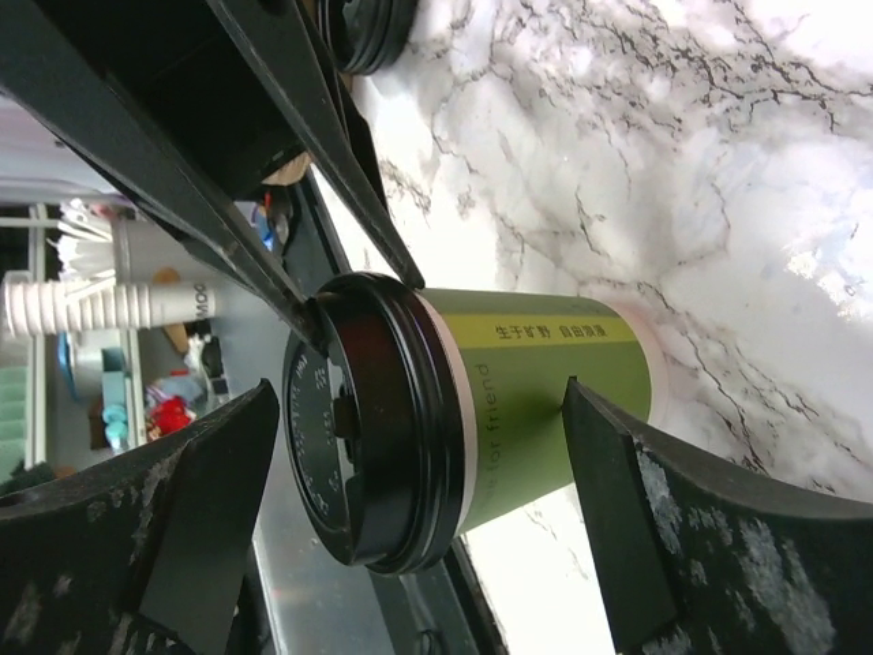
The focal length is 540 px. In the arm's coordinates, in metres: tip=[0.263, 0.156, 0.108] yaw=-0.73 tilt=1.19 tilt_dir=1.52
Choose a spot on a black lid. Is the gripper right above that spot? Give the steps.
Black lid: pixel (379, 403)
Going straight down, the gripper lands at: (418, 401)
Offset right in the image ≈ 0.014 m (measured parallel to the ground, though from here the point appears left of the landing spot)
Offset up in the image ≈ 0.003 m
Image right, in the arm's axes = (cos(yaw), sin(yaw)) = (cos(-0.73), sin(-0.73)) = (0.745, -0.667)
Image up, in the arm's axes = (-sin(yaw), cos(yaw)) = (0.667, 0.745)
Move = offset right × image right + offset up × image up = 0.014 × (0.745, -0.667) + 0.003 × (0.667, 0.745) = (0.012, -0.007) m
Goal = tip + move = (0.263, 0.156) + (0.012, -0.007) = (0.275, 0.149) m
Length of the move = √(0.012² + (-0.007)²) = 0.014 m
Lined up (within 0.02 m)? 0.014 < 0.02, so yes
